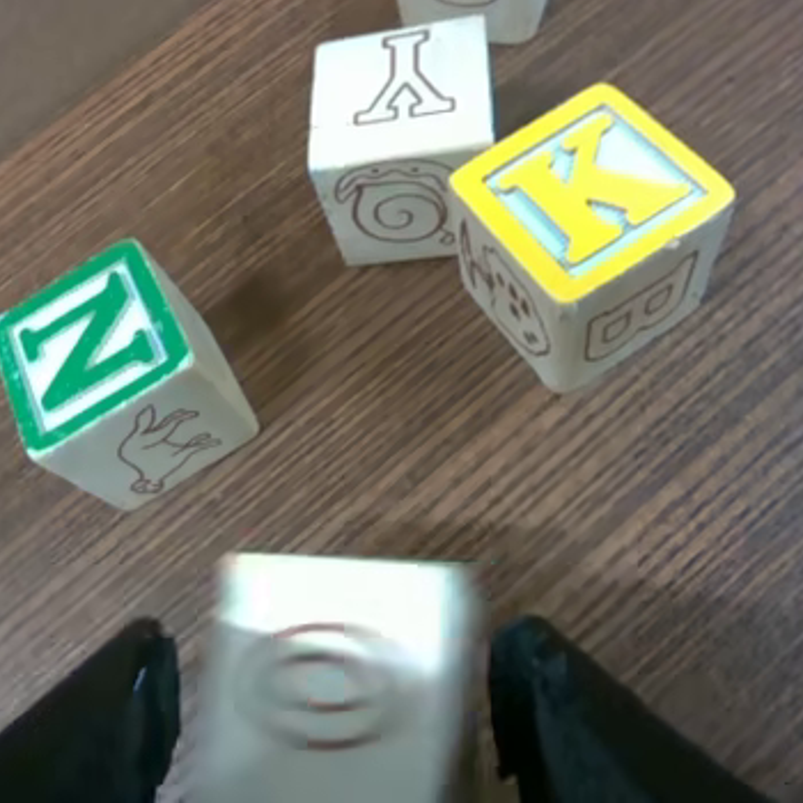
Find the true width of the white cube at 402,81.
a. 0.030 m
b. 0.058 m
a. 0.030 m
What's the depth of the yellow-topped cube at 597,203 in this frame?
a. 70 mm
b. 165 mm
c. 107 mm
c. 107 mm
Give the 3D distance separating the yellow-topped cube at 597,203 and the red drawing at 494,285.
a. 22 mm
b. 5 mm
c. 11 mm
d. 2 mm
a. 22 mm
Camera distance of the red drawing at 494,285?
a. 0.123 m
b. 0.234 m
a. 0.123 m
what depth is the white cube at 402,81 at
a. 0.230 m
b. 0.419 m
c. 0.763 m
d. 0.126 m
d. 0.126 m
